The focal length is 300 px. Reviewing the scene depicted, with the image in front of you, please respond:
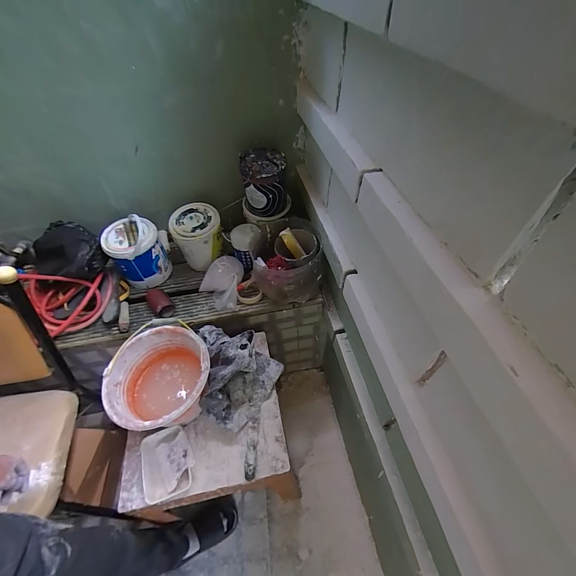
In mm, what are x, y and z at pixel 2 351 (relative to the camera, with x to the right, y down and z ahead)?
(-751, 166, 785)

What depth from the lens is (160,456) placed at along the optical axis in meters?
0.81

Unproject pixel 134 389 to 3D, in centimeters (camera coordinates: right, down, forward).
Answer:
(-44.2, 29.1, 85.6)

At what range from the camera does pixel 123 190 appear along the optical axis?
46.10 inches

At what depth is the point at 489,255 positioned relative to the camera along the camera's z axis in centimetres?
35.1

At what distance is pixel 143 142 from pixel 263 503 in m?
1.37

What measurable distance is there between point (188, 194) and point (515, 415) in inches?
47.76

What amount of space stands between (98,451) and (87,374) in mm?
273

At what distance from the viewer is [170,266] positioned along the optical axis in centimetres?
113.2

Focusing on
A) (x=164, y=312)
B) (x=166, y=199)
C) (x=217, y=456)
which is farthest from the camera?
(x=166, y=199)

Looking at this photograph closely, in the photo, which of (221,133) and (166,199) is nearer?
(221,133)

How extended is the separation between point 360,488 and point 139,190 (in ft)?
4.57

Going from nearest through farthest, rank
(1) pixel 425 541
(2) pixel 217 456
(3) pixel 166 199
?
(1) pixel 425 541 → (2) pixel 217 456 → (3) pixel 166 199

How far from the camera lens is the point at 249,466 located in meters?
0.78

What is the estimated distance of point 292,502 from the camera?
1101 millimetres

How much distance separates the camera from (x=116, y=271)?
3.344 feet

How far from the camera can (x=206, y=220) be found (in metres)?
1.03

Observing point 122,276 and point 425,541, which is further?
point 122,276

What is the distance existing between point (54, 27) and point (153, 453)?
1.12 meters

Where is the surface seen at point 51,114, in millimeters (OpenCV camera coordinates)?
(-692, -508, 875)

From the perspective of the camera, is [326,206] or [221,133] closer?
[326,206]

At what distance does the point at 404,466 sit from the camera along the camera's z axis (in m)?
0.70

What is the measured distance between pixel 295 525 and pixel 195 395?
2.315ft
